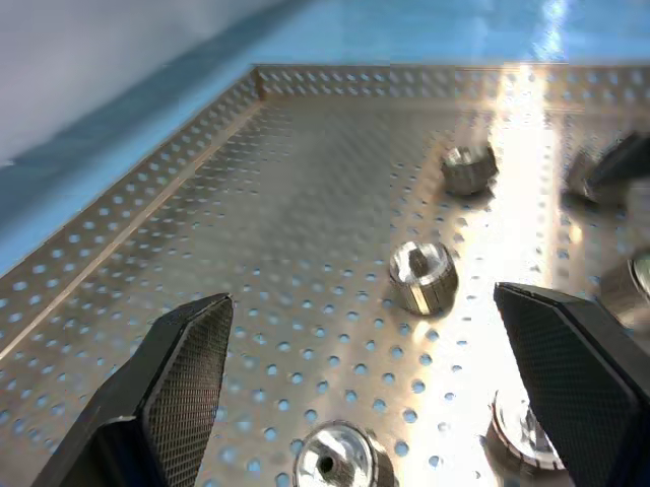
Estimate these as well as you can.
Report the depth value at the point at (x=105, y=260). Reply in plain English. Roughly 314 millimeters.
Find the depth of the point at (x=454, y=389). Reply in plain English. Around 201 millimeters.
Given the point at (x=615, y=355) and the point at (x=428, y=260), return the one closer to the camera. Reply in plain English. That would be the point at (x=615, y=355).
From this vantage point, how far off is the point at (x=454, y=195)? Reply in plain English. It's roughly 301 millimeters from the lens.
